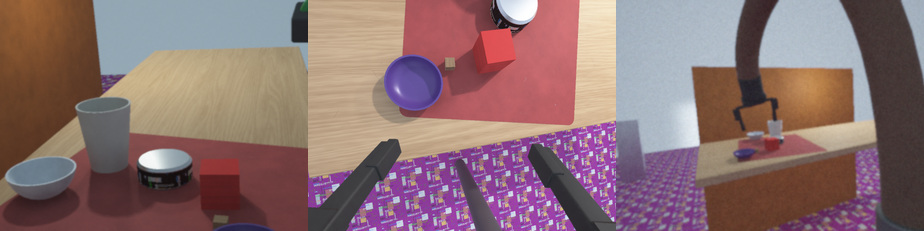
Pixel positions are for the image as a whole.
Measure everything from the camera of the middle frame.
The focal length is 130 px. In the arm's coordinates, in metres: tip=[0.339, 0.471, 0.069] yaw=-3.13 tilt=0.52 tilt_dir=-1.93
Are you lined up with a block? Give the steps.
Block: at (494, 50)
Going straight down, the gripper lands at: (449, 129)
Offset right in the picture ≈ 0.062 m
Offset up in the picture ≈ 0.133 m
Picture right, in the arm's axes = (cos(yaw), sin(yaw)) = (cos(-3.13), sin(-3.13)) = (-1.000, -0.012)
Picture up, in the arm's axes = (-sin(yaw), cos(yaw)) = (0.012, -1.000)
Move = offset right × picture right + offset up × picture up = 0.062 × (-1.000, -0.012) + 0.133 × (0.012, -1.000) = (-0.060, -0.134) m
New position = tip + move = (0.339, 0.471) + (-0.060, -0.134) = (0.279, 0.337) m
Distance to move = √((-0.060)² + (-0.134)²) = 0.147 m
Lined up (within 0.02 m)? 0.147 ≥ 0.02, so no
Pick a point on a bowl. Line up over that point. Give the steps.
Bowl: at (413, 82)
Going straight down, the gripper lands at: (449, 129)
Offset right in the picture ≈ -0.068 m
Offset up in the picture ≈ 0.084 m
Picture right, in the arm's axes = (cos(yaw), sin(yaw)) = (cos(-3.13), sin(-3.13)) = (-1.000, -0.012)
Picture up, in the arm's axes = (-sin(yaw), cos(yaw)) = (0.012, -1.000)
Move = offset right × picture right + offset up × picture up = -0.068 × (-1.000, -0.012) + 0.084 × (0.012, -1.000) = (0.069, -0.083) m
New position = tip + move = (0.339, 0.471) + (0.069, -0.083) = (0.408, 0.388) m
Distance to move = √(0.069² + (-0.083)²) = 0.108 m
Lined up already (within 0.02 m)? 0.108 ≥ 0.02, so no
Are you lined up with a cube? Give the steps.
Cube: at (449, 63)
Going straight down, the gripper lands at: (449, 129)
Offset right in the picture ≈ -0.006 m
Offset up in the picture ≈ 0.119 m
Picture right, in the arm's axes = (cos(yaw), sin(yaw)) = (cos(-3.13), sin(-3.13)) = (-1.000, -0.012)
Picture up, in the arm's axes = (-sin(yaw), cos(yaw)) = (0.012, -1.000)
Move = offset right × picture right + offset up × picture up = -0.006 × (-1.000, -0.012) + 0.119 × (0.012, -1.000) = (0.007, -0.119) m
New position = tip + move = (0.339, 0.471) + (0.007, -0.119) = (0.346, 0.352) m
Distance to move = √(0.007² + (-0.119)²) = 0.119 m
Lined up (within 0.02 m)? 0.119 ≥ 0.02, so no
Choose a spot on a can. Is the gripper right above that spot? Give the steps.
Can: at (513, 13)
Going straight down, the gripper lands at: (449, 129)
Offset right in the picture ≈ 0.103 m
Offset up in the picture ≈ 0.214 m
Picture right, in the arm's axes = (cos(yaw), sin(yaw)) = (cos(-3.13), sin(-3.13)) = (-1.000, -0.012)
Picture up, in the arm's axes = (-sin(yaw), cos(yaw)) = (0.012, -1.000)
Move = offset right × picture right + offset up × picture up = 0.103 × (-1.000, -0.012) + 0.214 × (0.012, -1.000) = (-0.100, -0.215) m
New position = tip + move = (0.339, 0.471) + (-0.100, -0.215) = (0.239, 0.256) m
Distance to move = √((-0.100)² + (-0.215)²) = 0.237 m
Lined up (within 0.02 m)? 0.237 ≥ 0.02, so no
